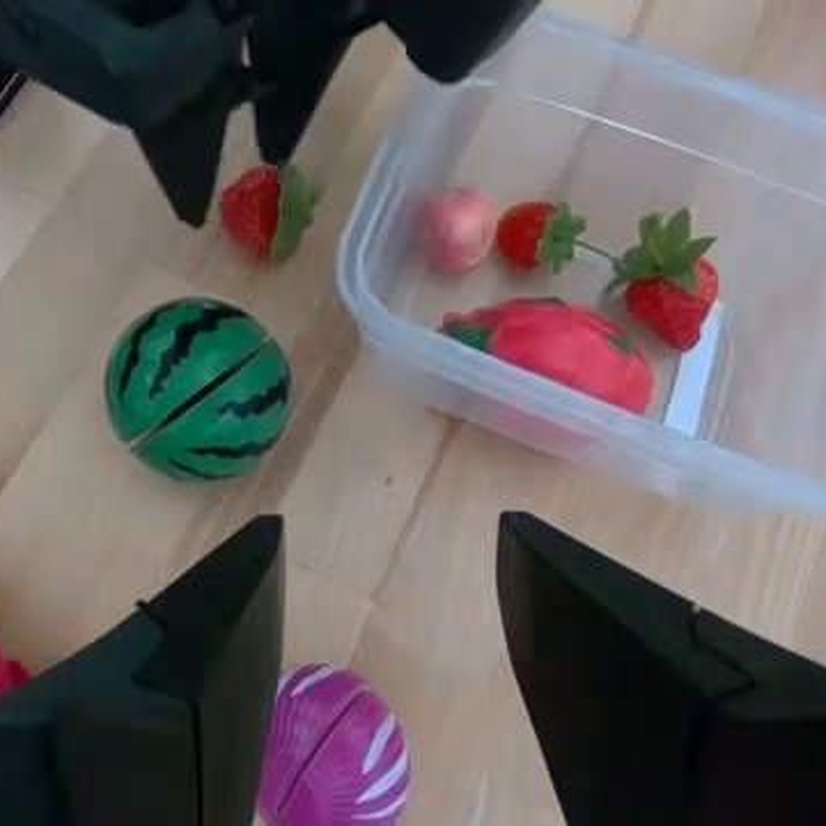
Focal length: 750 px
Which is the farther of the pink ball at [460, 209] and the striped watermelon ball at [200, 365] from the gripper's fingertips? The pink ball
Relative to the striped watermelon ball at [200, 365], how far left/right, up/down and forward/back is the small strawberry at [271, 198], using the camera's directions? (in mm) Right by 18 mm, then up by 67 mm, then forward by 56 mm
